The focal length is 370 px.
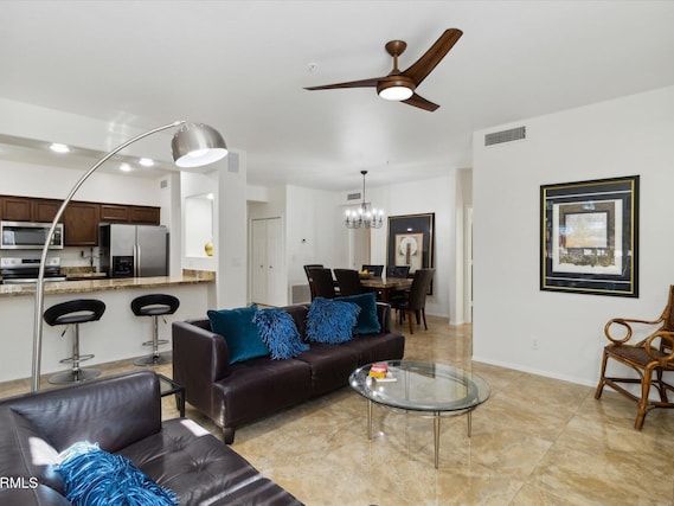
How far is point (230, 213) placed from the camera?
15.8 feet

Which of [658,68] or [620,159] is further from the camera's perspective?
[620,159]

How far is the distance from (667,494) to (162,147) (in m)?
5.01

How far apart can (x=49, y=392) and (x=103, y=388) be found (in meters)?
0.20

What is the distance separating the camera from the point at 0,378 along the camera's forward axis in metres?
3.50

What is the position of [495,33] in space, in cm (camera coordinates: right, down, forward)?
(100, -138, 236)

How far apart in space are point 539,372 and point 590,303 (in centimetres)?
86

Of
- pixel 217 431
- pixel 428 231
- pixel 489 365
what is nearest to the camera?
pixel 217 431

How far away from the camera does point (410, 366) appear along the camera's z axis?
115 inches

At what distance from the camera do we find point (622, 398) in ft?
10.6

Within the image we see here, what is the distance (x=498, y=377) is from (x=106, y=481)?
11.8ft

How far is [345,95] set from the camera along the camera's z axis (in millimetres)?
3238

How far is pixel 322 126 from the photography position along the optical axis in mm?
4065

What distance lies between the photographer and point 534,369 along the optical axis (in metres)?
3.89

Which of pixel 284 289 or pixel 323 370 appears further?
pixel 284 289

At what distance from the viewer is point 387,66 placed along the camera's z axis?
110 inches

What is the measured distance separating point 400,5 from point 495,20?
60 centimetres

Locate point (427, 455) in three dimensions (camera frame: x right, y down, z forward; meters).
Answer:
(0.56, 1.26, 2.32)

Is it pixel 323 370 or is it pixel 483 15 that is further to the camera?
pixel 323 370

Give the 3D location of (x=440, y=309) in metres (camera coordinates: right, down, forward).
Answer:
(1.91, 1.05, 6.91)

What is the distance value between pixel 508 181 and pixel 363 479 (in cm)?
332

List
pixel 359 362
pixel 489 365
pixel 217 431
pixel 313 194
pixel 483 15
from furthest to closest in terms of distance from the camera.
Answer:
pixel 313 194 > pixel 489 365 > pixel 359 362 > pixel 217 431 > pixel 483 15

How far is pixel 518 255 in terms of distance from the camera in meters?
4.01
